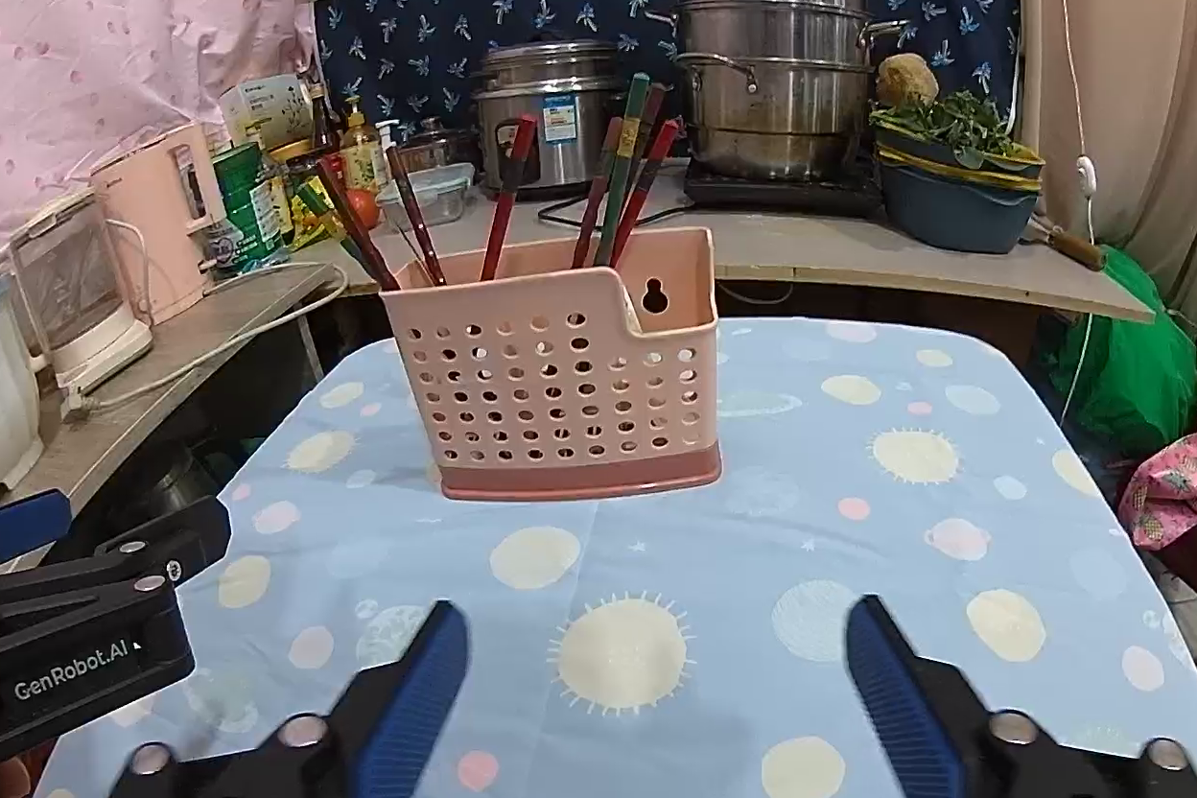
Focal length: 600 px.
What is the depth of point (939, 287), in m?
0.581
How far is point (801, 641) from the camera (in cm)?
26.9
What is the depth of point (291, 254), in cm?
80.1
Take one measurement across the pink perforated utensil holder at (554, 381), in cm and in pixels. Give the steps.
Real span ≈ 15.9 cm
Edge pixels: (544, 241), (566, 499)
Span in the image = √((566 − 544)² + (499 − 241)²) = 259 px
